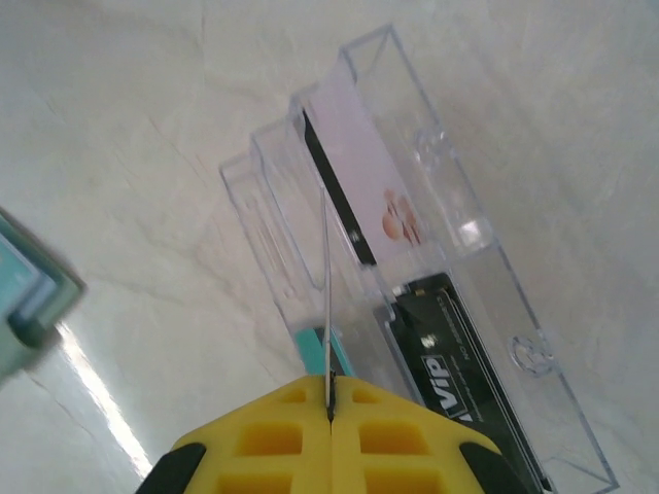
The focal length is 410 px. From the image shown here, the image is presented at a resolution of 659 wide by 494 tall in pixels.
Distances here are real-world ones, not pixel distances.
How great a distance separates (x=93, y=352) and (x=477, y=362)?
0.223 metres

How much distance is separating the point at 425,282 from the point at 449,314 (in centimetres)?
1.6

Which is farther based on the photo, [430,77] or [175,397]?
[430,77]

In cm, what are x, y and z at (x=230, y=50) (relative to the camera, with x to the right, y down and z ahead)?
(-6.3, -13.2, 26.8)

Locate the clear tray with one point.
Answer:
(484, 237)

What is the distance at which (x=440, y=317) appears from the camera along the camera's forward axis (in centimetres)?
16.3

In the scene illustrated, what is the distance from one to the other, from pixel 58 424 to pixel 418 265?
0.237m

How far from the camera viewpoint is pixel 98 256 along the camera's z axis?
254 millimetres

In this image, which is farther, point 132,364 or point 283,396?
point 132,364

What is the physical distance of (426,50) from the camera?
268 millimetres

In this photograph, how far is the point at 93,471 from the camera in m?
0.241

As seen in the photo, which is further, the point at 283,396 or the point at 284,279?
the point at 284,279

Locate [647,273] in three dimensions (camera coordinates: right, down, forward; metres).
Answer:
(0.203, 0.016, 0.253)

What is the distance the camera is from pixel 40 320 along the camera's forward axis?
245 mm

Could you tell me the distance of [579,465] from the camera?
241 mm

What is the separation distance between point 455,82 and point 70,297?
28.3cm

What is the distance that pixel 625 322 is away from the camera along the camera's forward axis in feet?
0.818

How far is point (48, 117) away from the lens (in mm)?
264
